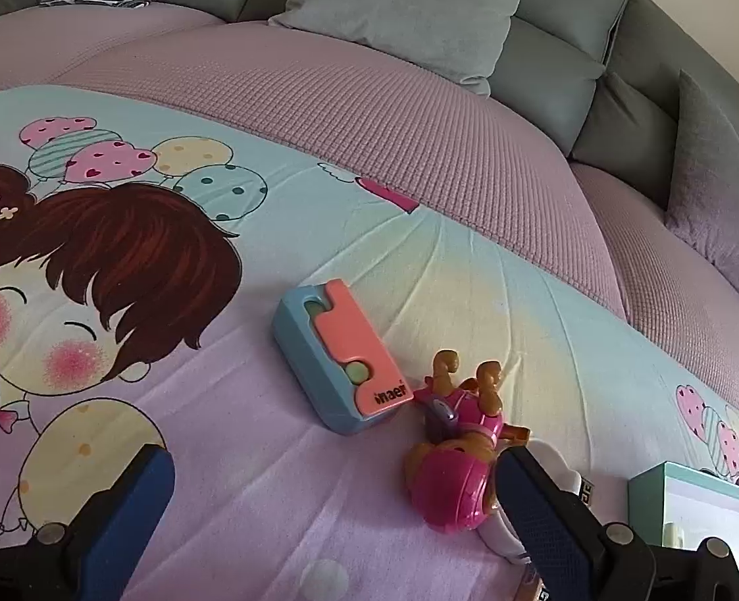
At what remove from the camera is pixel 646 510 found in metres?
0.170

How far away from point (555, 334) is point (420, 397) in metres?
0.129

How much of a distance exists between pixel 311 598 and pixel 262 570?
0.069 ft

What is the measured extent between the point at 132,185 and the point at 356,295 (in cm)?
15.4

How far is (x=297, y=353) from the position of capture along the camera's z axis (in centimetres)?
16.9

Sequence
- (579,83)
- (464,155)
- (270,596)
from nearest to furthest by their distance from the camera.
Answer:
(270,596) → (464,155) → (579,83)

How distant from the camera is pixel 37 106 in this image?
0.244 metres

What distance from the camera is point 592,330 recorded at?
0.921 ft

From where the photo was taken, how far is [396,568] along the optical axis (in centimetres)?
13.5

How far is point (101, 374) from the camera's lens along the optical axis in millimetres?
140

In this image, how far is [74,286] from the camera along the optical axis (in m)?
0.157

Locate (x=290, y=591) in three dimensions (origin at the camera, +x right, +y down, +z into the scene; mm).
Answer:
(-27, 105, 117)

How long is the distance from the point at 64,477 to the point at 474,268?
0.262 metres

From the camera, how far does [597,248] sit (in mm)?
435

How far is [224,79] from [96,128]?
18.3cm

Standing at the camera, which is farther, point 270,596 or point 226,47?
point 226,47

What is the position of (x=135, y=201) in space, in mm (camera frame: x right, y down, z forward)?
(-135, -61, 204)

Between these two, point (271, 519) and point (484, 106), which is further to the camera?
point (484, 106)

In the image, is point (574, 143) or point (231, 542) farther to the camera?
point (574, 143)

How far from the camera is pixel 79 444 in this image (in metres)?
0.121

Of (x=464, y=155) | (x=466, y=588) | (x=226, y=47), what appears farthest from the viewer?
(x=226, y=47)

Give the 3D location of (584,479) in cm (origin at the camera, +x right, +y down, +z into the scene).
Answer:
(11.8, 9.2, 17.9)

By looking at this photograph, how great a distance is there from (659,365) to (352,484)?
1.006 feet
